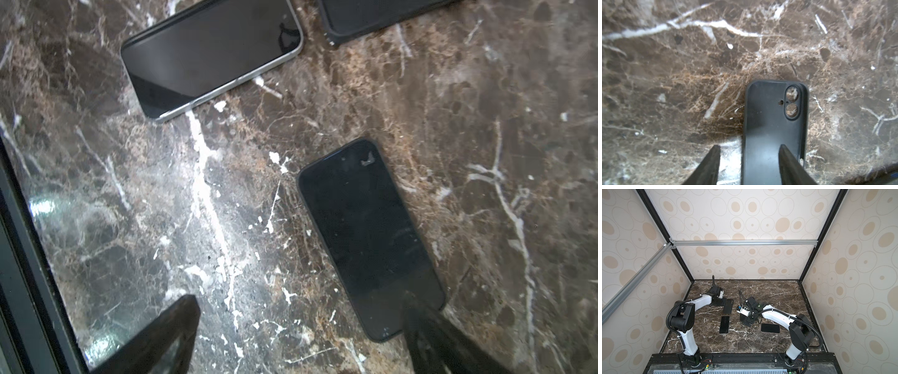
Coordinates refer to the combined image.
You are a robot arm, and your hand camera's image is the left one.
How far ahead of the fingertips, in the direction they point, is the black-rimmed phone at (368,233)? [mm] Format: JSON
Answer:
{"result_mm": 74}
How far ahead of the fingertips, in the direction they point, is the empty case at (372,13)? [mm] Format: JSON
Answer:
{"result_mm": 158}
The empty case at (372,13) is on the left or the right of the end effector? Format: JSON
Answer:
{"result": "right"}
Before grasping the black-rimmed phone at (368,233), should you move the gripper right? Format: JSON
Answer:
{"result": true}
